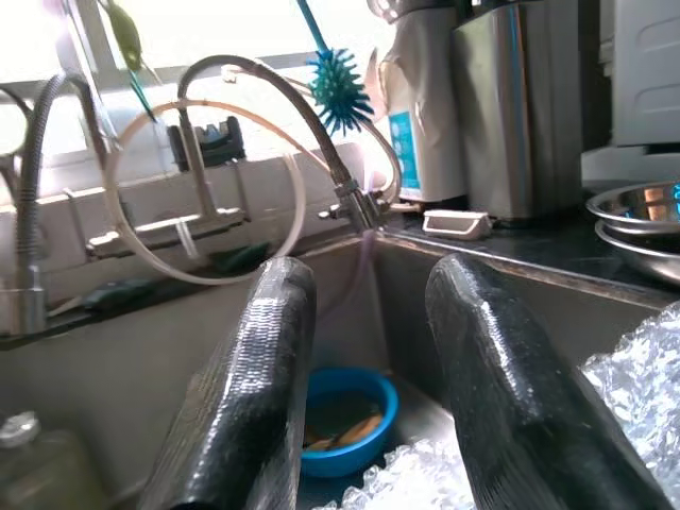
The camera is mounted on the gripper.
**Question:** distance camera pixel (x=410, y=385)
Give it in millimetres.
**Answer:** About 608 millimetres.

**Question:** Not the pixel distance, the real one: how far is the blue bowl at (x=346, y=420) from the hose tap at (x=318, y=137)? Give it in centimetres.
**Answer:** About 35.1 centimetres.

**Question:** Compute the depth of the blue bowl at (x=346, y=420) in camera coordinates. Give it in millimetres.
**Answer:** About 544 millimetres.

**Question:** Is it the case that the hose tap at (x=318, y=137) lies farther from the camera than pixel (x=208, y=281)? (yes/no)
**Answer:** No.

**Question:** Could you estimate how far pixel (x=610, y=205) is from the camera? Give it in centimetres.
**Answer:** About 33.5 centimetres.

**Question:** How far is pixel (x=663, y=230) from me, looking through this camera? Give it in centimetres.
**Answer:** About 26.9 centimetres.

